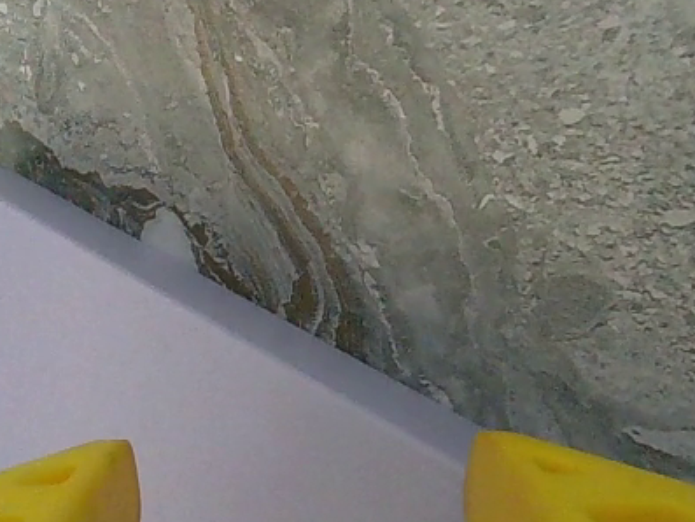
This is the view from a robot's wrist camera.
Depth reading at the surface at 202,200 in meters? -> 0.160 m
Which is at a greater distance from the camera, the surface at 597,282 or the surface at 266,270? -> the surface at 266,270
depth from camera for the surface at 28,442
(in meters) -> 0.141 m
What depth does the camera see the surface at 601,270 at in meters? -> 0.117 m
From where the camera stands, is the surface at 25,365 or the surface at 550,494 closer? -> the surface at 550,494
